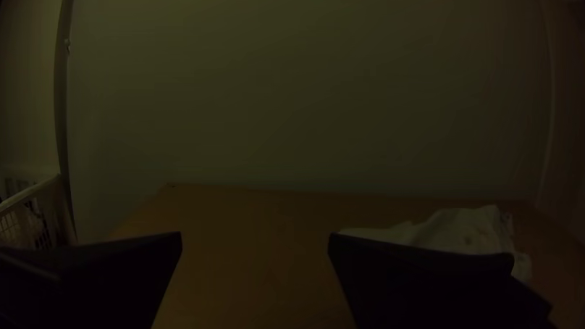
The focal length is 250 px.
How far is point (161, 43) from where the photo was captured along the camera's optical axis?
48.0cm

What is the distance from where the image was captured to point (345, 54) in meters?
0.524

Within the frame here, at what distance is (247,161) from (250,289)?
0.360 m

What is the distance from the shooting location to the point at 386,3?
1.614ft

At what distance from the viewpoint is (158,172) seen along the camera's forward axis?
0.562 m

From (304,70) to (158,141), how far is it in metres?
0.383

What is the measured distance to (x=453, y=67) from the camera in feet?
1.795

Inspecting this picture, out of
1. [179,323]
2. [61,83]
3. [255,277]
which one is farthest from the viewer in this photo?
[61,83]

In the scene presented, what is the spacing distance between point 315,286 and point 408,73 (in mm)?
529

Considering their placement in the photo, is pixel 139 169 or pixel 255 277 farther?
pixel 139 169

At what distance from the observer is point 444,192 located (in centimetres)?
64.1

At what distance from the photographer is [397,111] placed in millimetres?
569

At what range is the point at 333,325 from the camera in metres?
0.211

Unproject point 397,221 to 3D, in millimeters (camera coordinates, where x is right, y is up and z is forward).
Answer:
(208, -107, 449)

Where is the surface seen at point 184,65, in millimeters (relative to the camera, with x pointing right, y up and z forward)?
(-239, 230, 501)

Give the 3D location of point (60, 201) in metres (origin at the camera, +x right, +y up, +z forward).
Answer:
(-0.764, -0.116, 0.558)

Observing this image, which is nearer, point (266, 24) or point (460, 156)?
point (266, 24)

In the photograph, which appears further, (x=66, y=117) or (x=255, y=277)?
(x=66, y=117)

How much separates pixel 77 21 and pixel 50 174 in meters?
0.504

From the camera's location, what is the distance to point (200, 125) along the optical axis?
21.37 inches

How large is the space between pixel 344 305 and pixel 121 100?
2.085ft

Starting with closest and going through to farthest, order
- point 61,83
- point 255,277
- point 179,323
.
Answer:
1. point 179,323
2. point 255,277
3. point 61,83

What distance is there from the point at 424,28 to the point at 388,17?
0.111 metres
